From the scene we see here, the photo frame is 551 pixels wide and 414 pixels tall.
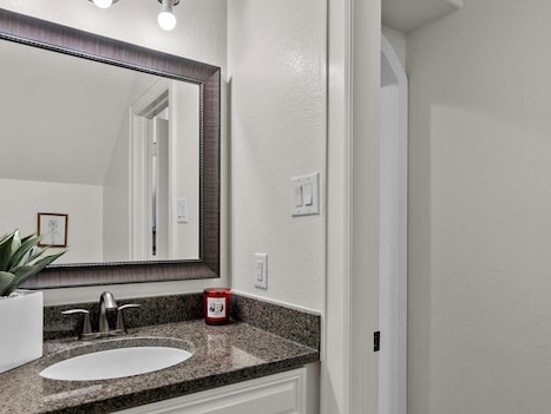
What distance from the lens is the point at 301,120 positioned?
126cm

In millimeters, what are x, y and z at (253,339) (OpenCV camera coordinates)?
(-72, 420, 1234)

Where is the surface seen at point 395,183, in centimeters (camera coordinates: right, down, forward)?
(63, -12, 217)

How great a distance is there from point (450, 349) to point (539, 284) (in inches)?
20.6

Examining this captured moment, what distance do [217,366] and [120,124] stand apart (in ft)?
3.01

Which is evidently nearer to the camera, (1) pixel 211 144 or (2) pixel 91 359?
(2) pixel 91 359

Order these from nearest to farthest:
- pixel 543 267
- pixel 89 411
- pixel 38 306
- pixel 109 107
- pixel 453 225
pixel 89 411 → pixel 38 306 → pixel 109 107 → pixel 543 267 → pixel 453 225

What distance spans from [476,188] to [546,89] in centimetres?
46

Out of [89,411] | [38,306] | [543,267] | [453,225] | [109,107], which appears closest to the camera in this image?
[89,411]

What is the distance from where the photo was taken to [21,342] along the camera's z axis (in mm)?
929

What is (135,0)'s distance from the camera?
1.44 metres

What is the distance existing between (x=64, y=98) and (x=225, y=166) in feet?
2.03

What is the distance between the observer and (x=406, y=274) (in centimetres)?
215

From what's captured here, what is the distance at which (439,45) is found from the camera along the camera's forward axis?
6.93 ft

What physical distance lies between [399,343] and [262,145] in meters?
1.35

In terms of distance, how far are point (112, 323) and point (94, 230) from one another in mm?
317

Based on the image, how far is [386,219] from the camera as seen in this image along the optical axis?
7.22 feet

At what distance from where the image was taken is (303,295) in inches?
47.6

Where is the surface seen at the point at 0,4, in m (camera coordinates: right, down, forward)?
(-0.83, -0.61, 1.19)

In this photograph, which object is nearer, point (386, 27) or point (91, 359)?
point (91, 359)

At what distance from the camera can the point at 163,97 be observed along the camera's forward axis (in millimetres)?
1508

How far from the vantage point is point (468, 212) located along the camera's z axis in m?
1.93
